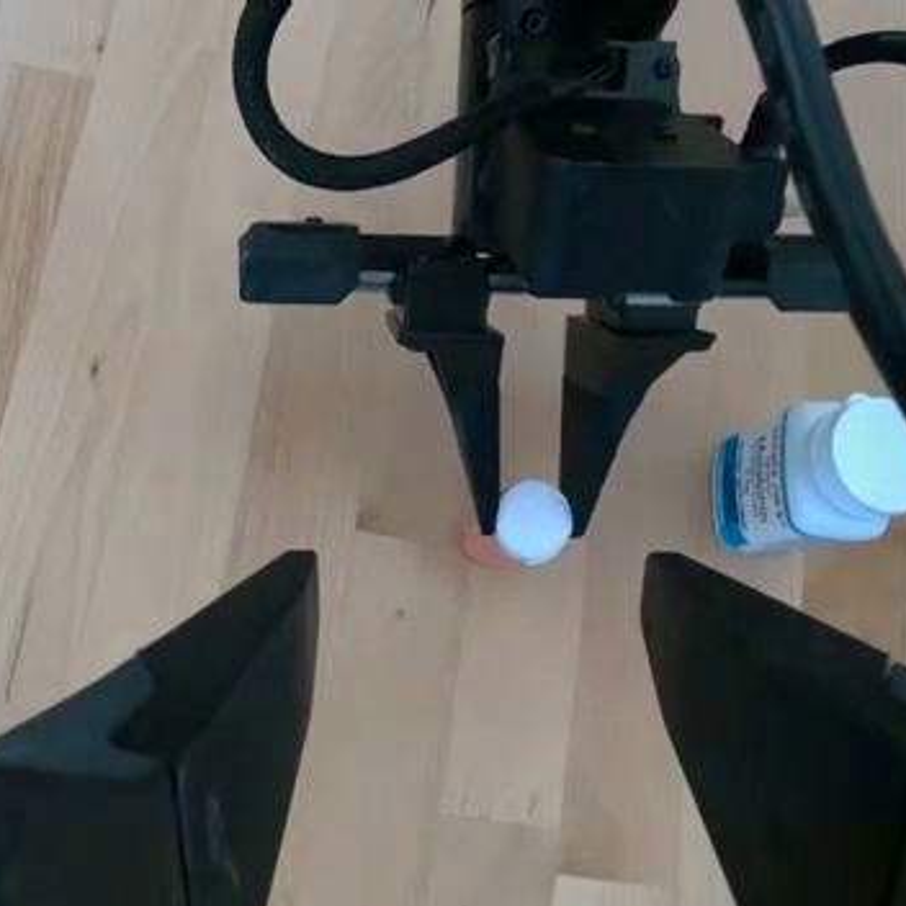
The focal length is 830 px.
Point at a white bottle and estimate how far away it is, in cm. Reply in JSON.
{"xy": [817, 477], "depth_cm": 27.7}
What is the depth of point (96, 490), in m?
0.318
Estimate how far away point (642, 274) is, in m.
0.188
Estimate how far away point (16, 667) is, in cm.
30.1
